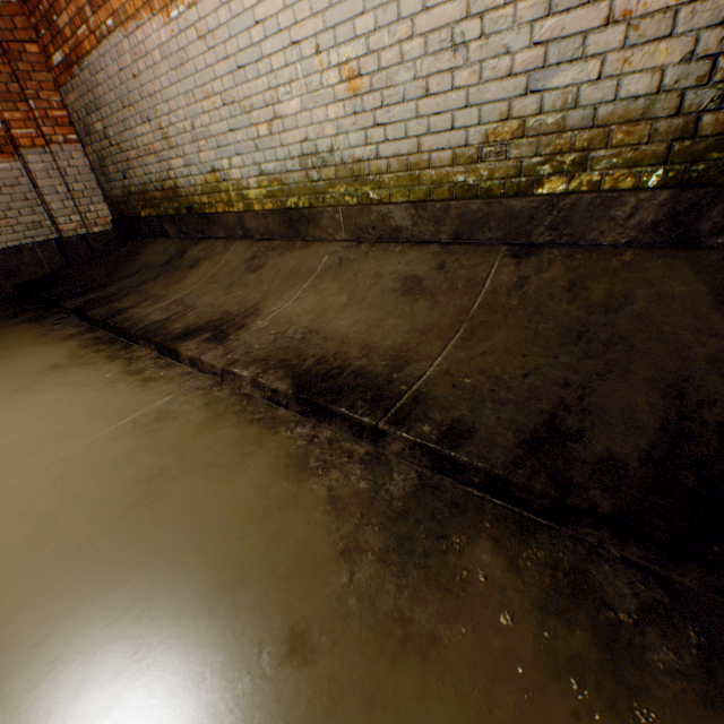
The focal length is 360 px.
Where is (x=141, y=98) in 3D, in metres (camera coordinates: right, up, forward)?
(-2.26, 2.70, 3.72)

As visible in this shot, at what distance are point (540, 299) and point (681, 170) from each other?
2.61 feet

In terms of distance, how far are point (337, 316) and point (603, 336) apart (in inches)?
53.2

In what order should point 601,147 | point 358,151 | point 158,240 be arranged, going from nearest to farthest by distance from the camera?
point 601,147 → point 358,151 → point 158,240

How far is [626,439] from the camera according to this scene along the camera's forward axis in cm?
111

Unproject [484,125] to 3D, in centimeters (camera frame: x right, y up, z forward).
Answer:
(67, 129, 198)

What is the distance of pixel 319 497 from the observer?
1.25m

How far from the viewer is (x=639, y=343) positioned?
141 centimetres

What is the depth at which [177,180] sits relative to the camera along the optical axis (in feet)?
13.1

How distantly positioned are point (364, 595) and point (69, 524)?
109 centimetres

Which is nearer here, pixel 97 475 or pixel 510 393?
pixel 510 393

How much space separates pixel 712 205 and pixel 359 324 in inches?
64.5

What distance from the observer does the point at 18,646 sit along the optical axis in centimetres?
94

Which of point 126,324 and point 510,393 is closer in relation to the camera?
point 510,393

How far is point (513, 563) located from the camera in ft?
3.18

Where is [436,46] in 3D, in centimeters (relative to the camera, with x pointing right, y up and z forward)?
(40, 170, 195)

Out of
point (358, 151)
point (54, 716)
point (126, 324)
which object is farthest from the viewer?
point (126, 324)

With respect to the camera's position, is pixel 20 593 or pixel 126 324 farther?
pixel 126 324

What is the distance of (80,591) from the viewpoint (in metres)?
1.05

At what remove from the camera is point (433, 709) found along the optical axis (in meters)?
0.73

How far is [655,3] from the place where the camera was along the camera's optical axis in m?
1.43

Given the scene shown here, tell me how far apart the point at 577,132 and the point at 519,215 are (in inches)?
16.7

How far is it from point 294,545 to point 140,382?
1.61 metres
